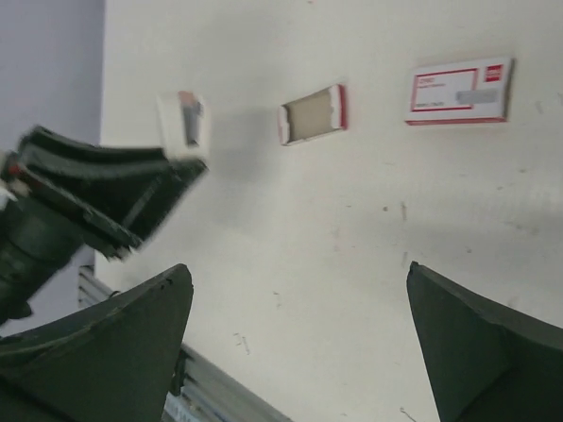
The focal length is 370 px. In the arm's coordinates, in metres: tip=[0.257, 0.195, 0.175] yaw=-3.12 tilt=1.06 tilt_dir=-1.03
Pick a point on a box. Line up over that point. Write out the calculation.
Box: at (467, 92)
Spot straight below the gripper: (445, 249)
Gap right in the image ≈ 0.019 m
Gap up in the image ≈ 0.107 m
Image right, in the arm's axes = (cos(yaw), sin(yaw)) = (cos(-3.12), sin(-3.12)) = (-1.000, -0.022)
Image up, in the arm's axes = (-sin(yaw), cos(yaw)) = (0.022, -1.000)
Move = gap right × image right + gap up × image up = 0.019 × (-1.000, -0.022) + 0.107 × (0.022, -1.000) = (-0.017, -0.107) m
New position = tip + move = (0.257, 0.195) + (-0.017, -0.107) = (0.240, 0.088) m
Distance to move = √((-0.017)² + (-0.107)²) = 0.108 m
Lined up already (within 0.02 m)? 0.108 ≥ 0.02, so no
